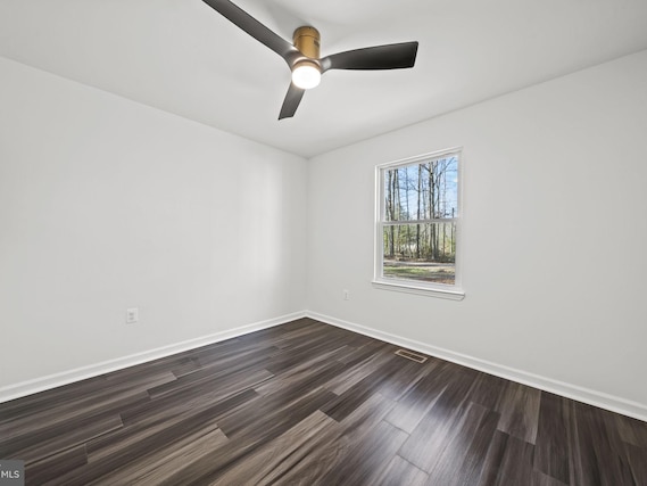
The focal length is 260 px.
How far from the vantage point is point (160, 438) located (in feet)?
4.88

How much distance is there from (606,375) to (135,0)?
12.6ft

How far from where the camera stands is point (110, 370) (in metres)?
2.21

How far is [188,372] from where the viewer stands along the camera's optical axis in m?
2.25

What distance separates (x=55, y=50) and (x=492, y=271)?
12.5 ft

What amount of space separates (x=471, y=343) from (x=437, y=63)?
2.40m

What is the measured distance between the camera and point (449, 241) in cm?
281

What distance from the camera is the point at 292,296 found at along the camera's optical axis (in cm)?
386

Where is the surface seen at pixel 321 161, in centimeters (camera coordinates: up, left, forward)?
(122, 6, 388)

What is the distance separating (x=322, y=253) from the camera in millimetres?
3870

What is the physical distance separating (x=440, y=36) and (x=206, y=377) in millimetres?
3066

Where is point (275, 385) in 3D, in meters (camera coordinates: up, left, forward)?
(-1.15, 0.40, 2.09)

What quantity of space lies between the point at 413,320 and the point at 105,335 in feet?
9.85

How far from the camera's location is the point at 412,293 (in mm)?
2958

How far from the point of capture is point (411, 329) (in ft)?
9.68

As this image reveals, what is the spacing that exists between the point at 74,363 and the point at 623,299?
4.20 meters

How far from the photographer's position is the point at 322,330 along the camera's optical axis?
3406 mm

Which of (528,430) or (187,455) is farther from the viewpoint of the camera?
(528,430)

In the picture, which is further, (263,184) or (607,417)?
(263,184)

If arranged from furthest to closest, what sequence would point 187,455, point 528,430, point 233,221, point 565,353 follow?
point 233,221 → point 565,353 → point 528,430 → point 187,455

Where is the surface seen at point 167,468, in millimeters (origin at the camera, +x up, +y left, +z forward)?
(-1159, 808, 1295)

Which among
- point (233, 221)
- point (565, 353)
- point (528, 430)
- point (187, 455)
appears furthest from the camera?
point (233, 221)

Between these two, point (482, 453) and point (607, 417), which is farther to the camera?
point (607, 417)
